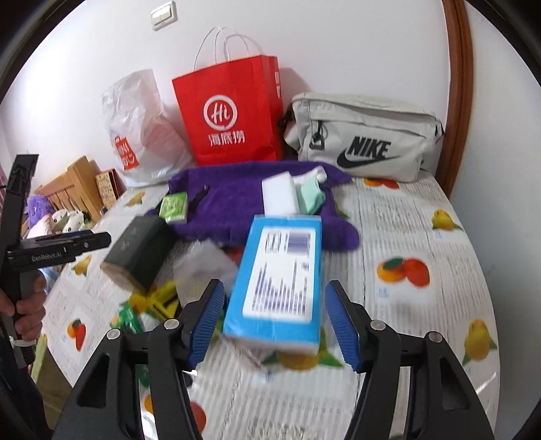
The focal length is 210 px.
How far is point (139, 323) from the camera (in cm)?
23.0
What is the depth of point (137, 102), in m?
0.343
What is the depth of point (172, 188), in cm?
41.9
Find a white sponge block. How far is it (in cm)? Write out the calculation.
Pixel: (280, 202)
Edge pixels: (263, 198), (295, 192)
Size in pixels = √((295 − 263)² + (198 − 192)²) = 33 px
Actual size ≈ 5.2 cm
Distance from the camera = focal length × actual size ÷ size in pixels = 210 × 5.2 ÷ 33 = 33.1 cm
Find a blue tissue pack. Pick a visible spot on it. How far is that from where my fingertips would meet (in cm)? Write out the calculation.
Where the fingertips would meet: at (276, 287), depth ≈ 12.9 cm
Blue tissue pack: at (275, 301), depth ≈ 18.7 cm
Ahead = object depth − fingertip depth = 18.7 − 12.9 = 5.8 cm
Right of the fingertips ≈ -0.1 cm
Down from the fingertips ≈ 3.0 cm
Straight-line distance = √(ahead² + right² + down²) = √(5.8² + (-0.1)² + 3.0²) = 6.5 cm
